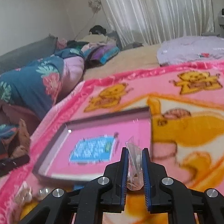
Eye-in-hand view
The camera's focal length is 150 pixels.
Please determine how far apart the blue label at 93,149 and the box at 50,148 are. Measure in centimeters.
14.8 cm
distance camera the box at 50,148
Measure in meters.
0.411 m
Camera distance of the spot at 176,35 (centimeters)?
222.9 cm
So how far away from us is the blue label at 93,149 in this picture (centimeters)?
37.2 cm
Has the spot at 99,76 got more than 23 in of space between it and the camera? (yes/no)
yes
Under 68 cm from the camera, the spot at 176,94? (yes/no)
yes
